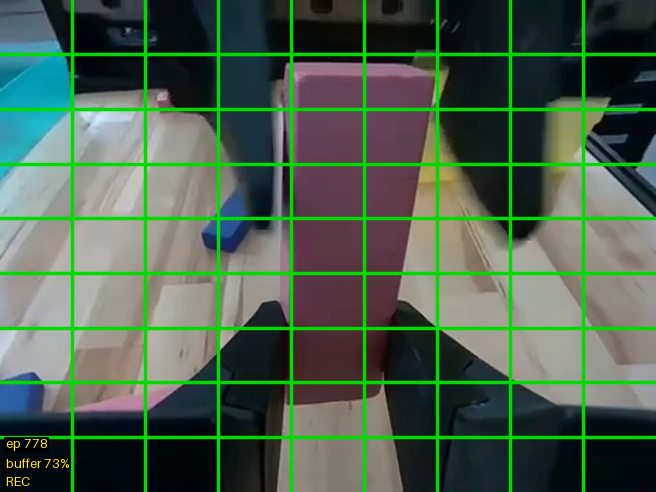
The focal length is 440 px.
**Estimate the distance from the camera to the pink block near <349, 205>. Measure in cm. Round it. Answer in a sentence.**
Seen from the camera, the pink block near <349, 205> lies at a depth of 8 centimeters.

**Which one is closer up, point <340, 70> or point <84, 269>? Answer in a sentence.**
Between point <340, 70> and point <84, 269>, the one that comes first in depth is point <340, 70>.

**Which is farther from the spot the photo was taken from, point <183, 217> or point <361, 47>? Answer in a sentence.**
Ranking point <183, 217> and point <361, 47> by depth, the farther comes out as point <183, 217>.

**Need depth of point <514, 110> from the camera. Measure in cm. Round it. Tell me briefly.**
Along the camera's viewing axis, point <514, 110> is 9 centimeters out.

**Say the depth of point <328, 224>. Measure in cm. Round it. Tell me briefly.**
Point <328, 224> lies at roughly 9 centimeters from the camera.

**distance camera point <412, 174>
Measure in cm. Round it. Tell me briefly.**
The scene depth at point <412, 174> is 8 centimeters.

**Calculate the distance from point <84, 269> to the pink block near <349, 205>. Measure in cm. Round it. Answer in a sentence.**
The Euclidean distance from point <84, 269> to the pink block near <349, 205> measures 29 centimeters.

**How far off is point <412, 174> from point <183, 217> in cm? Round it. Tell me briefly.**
The estimated distance from point <412, 174> to point <183, 217> is 30 centimeters.

